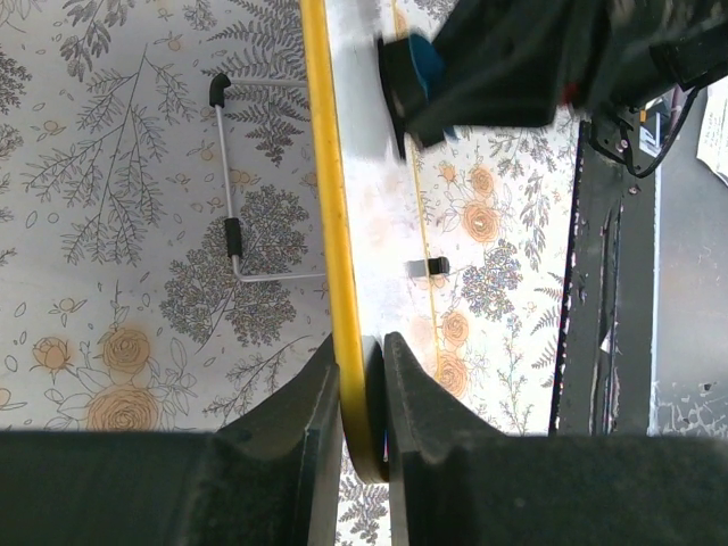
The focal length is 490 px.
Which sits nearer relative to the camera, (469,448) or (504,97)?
(469,448)

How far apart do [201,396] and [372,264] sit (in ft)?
0.712

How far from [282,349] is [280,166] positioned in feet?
0.456

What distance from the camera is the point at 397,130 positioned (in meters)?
0.261

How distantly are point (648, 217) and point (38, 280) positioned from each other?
59.1cm

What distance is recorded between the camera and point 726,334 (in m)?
0.571

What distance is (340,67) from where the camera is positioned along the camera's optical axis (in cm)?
13.7

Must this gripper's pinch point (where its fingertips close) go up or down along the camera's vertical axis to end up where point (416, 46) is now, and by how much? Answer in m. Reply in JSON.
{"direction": "up", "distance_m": 0.135}

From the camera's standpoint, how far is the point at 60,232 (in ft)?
0.994

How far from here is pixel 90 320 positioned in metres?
0.299

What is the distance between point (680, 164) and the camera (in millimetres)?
613

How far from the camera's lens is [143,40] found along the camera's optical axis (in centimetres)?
35.4

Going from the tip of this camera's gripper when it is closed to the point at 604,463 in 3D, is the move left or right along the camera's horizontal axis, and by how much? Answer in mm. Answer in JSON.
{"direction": "right", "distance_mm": 16}

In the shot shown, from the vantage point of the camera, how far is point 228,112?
0.369 m

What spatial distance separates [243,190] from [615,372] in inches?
15.40

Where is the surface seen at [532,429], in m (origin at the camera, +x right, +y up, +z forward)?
(0.147, -0.136, 0.421)

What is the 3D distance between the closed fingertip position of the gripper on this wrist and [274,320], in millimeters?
208

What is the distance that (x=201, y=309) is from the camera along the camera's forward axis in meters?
0.327

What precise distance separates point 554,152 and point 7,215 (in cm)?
48.0

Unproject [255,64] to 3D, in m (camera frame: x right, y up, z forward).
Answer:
(-0.086, 0.165, 0.388)

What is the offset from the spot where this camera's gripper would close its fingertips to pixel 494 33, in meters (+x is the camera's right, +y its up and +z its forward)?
(0.065, 0.140, 0.093)

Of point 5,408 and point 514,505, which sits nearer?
point 514,505

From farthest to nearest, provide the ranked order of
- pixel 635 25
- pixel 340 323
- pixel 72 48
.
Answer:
pixel 72 48
pixel 635 25
pixel 340 323

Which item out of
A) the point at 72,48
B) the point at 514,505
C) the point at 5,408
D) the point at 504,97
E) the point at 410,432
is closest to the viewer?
the point at 514,505

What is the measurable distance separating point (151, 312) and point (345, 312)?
9.38 inches

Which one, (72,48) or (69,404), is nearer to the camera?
(69,404)

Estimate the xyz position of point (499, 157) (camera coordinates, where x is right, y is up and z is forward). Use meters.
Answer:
(0.134, 0.113, 0.479)
